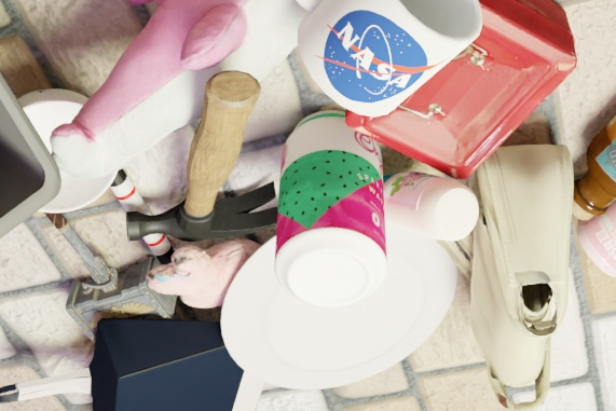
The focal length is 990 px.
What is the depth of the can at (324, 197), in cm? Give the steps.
Opposite edges: (330, 111), (330, 307)
Physical span ≈ 16.3 cm
Apparent span = 307 - 111 = 196 px
Depth = focal length · physical span / apparent span = 990 · 16.3 / 196 = 82.3 cm
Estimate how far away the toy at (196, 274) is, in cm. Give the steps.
Opposite edges: (148, 285), (259, 246)
Physical span ≈ 11.2 cm
Apparent span = √((259 - 148)² + (285 - 246)²) = 118 px
Depth = focal length · physical span / apparent span = 990 · 11.2 / 118 = 94.0 cm
